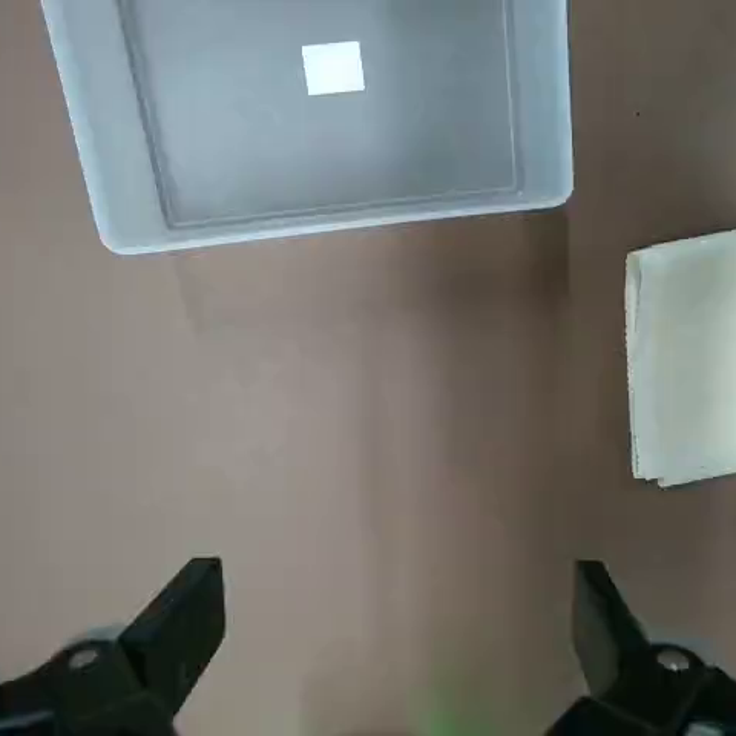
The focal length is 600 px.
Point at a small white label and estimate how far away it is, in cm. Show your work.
Pixel: (333, 65)
Edge pixels: (306, 71), (362, 65)
Apparent size = √((362 - 306)² + (71 - 65)²) = 56 px
Physical size ≈ 4.5 cm
Depth = focal length · physical size / apparent size = 600 · 4.5 / 56 = 48.2 cm
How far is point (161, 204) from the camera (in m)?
0.48
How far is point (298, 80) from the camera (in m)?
0.47
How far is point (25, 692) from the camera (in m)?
0.10
